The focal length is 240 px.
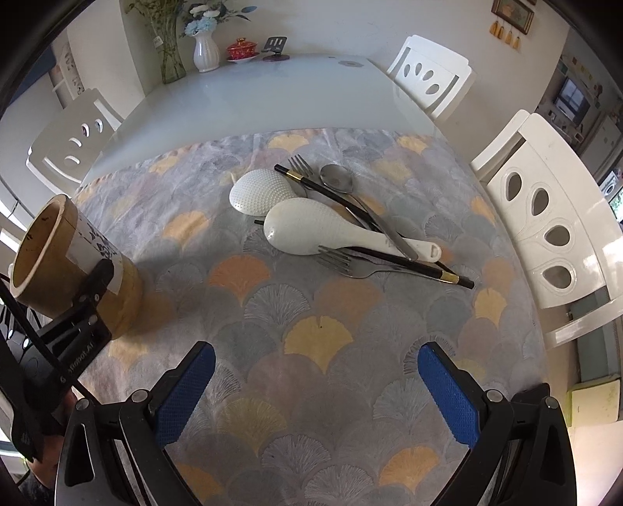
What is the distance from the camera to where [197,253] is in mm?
228

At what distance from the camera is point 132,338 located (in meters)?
0.187

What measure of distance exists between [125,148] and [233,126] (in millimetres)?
259

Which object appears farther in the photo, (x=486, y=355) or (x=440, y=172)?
(x=440, y=172)

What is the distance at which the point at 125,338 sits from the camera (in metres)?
0.186

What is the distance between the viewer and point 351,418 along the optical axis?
0.560 feet

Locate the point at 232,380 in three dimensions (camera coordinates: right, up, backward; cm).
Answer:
(-6.8, -8.8, -18.0)

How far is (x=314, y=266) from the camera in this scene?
22.7 centimetres

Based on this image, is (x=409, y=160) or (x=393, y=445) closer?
(x=393, y=445)

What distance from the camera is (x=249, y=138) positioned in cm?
30.7

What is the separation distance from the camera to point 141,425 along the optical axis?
4.9 centimetres

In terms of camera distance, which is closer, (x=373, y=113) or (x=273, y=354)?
(x=273, y=354)

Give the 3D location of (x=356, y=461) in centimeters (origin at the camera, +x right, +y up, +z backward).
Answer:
(3.6, -15.4, -15.4)

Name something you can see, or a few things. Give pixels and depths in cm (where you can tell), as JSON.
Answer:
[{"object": "spoon", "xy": [338, 177], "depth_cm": 27.4}, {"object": "fan-patterned cloth", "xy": [311, 331], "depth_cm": 20.2}, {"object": "printed paper label", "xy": [93, 243]}]

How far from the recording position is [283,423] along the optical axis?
168mm

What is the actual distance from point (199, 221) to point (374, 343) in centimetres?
22.3

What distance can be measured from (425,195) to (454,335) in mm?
176

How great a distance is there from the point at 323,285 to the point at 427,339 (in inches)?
4.32
